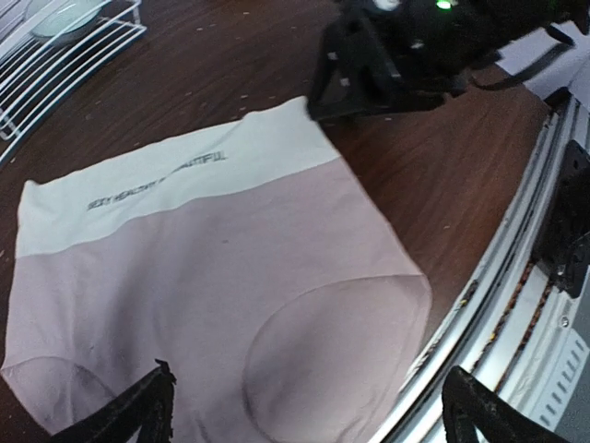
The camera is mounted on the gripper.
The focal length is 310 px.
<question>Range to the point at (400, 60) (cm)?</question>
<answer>15.0</answer>
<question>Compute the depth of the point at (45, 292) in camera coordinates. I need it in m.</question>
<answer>0.191</answer>
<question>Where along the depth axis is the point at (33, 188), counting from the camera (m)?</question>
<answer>0.222</answer>
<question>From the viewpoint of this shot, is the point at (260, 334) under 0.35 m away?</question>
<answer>yes</answer>
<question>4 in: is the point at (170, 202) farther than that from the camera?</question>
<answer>yes</answer>
